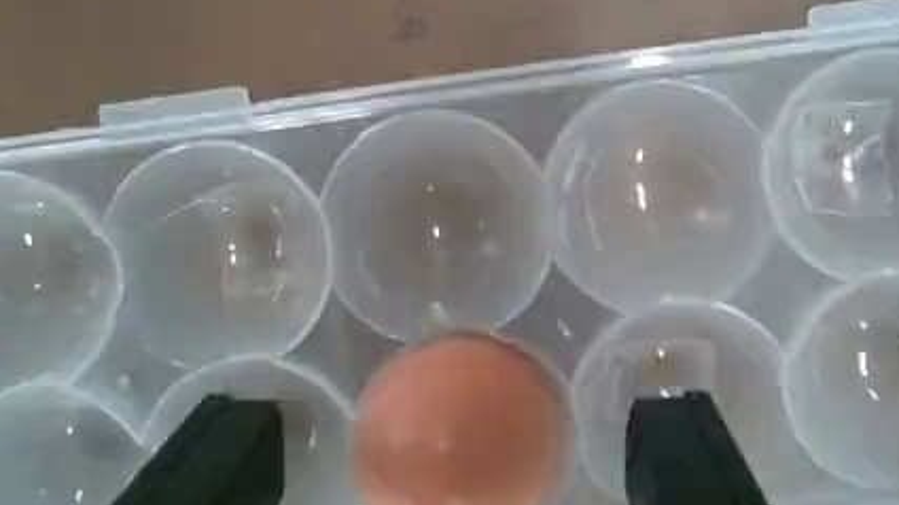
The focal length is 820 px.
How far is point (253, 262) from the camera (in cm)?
19.4
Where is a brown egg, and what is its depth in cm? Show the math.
Position in the image: (461, 429)
Edge pixels: (357, 445), (565, 445)
Apparent span = 565 - 357 = 208 px
True span ≈ 4.4 cm
Depth = focal length · true span / apparent span = 820 · 4.4 / 208 = 17.3 cm
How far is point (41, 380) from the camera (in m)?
0.183
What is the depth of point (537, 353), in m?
0.179
